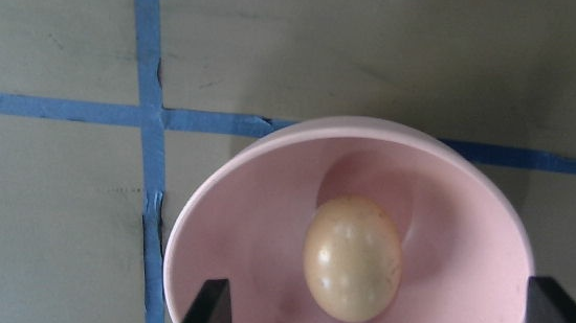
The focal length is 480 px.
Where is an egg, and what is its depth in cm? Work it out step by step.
Location: (352, 251)
Endpoints: (352, 195), (352, 322)
Size in pixels = 322 - 195 = 127 px
Physical size ≈ 5.1 cm
Depth = focal length × physical size / size in pixels = 480 × 5.1 / 127 = 19.3 cm
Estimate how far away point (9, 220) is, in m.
0.234
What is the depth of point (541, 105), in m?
0.207
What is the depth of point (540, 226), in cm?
22.9
